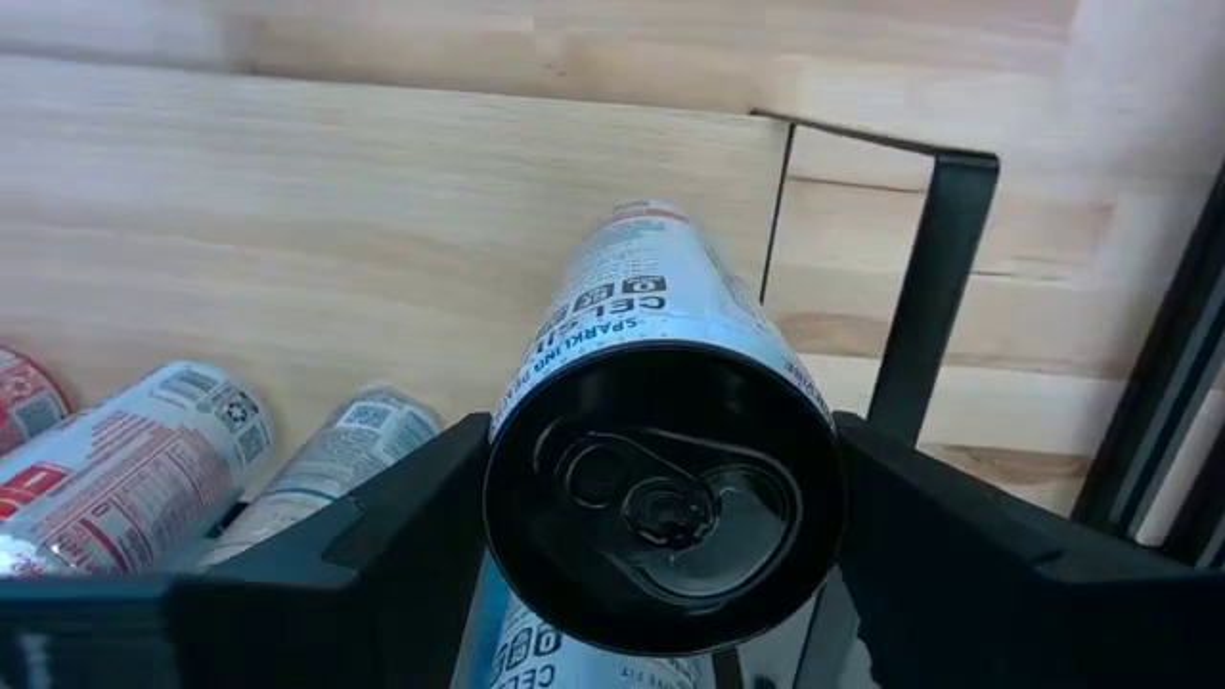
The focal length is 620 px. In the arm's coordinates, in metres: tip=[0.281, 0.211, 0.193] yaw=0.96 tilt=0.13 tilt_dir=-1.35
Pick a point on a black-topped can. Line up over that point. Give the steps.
Black-topped can: pixel (665, 487)
Going straight down, the gripper lands at: (664, 450)
Gap right in the picture ≈ 0.000 m
Gap up in the picture ≈ 0.006 m (measured parallel to the ground, though from here the point appears below the landing spot)
Picture right, in the arm's axes = (cos(yaw), sin(yaw)) = (cos(0.96), sin(0.96)) = (0.574, 0.819)
Picture up, in the arm's axes = (-sin(yaw), cos(yaw)) = (-0.819, 0.574)
Move = gap right × picture right + gap up × picture up = 0.000 × (0.574, 0.819) + 0.006 × (-0.819, 0.574) = (-0.005, 0.003) m
Goal = tip + move = (0.281, 0.211) + (-0.005, 0.003) = (0.276, 0.214) m
Distance to move = √((-0.005)² + 0.003²) = 0.006 m
Lined up to begin with (within 0.02 m)? 0.006 < 0.02, so yes
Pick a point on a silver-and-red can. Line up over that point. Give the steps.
Silver-and-red can: pixel (121, 485)
Going straight down, the gripper lands at: (664, 450)
Gap right in the picture ≈ -0.179 m
Gap up in the picture ≈ -0.068 m
Picture right, in the arm's axes = (cos(yaw), sin(yaw)) = (cos(0.96), sin(0.96)) = (0.574, 0.819)
Picture up, in the arm's axes = (-sin(yaw), cos(yaw)) = (-0.819, 0.574)
Move = gap right × picture right + gap up × picture up = -0.179 × (0.574, 0.819) + (-0.068) × (-0.819, 0.574) = (-0.047, -0.186) m
Goal = tip + move = (0.281, 0.211) + (-0.047, -0.186) = (0.234, 0.025) m
Distance to move = √((-0.047)² + (-0.186)²) = 0.192 m
Lined up to begin with (within 0.02 m)? 0.192 ≥ 0.02, so no
